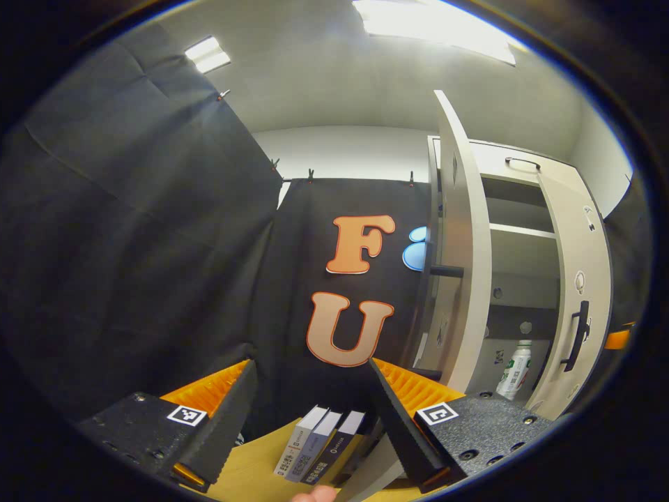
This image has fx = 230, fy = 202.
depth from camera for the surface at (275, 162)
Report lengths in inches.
42.8 in
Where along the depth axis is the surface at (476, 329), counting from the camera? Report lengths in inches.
4.5 in
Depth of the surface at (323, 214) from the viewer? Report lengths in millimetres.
1010 mm
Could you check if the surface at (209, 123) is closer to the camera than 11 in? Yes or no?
no
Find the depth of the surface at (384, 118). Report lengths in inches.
69.6 in
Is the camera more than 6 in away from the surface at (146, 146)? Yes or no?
yes
